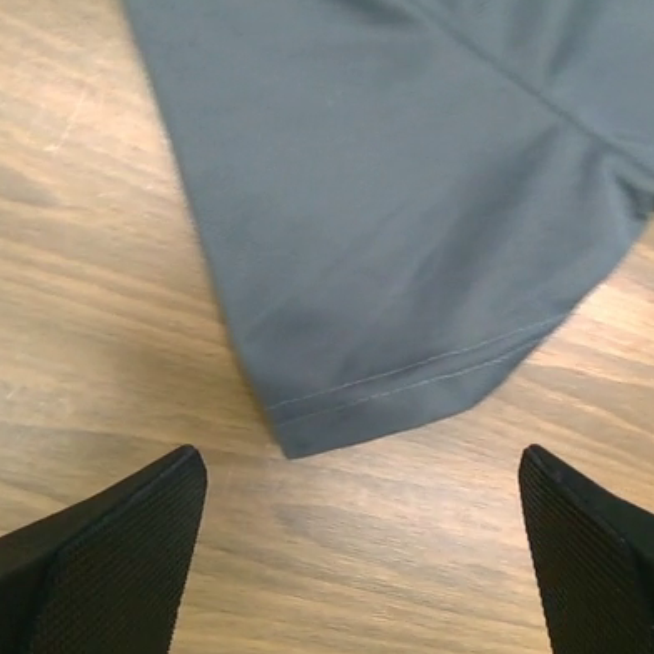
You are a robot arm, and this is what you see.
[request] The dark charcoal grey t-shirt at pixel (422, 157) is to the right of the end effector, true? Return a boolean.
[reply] True
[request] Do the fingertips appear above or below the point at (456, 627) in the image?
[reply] Above.
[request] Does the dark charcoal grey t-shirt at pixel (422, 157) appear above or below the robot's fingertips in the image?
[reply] Above.
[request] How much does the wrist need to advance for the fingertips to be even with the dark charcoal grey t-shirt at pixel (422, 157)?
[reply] ~9.8 centimetres.
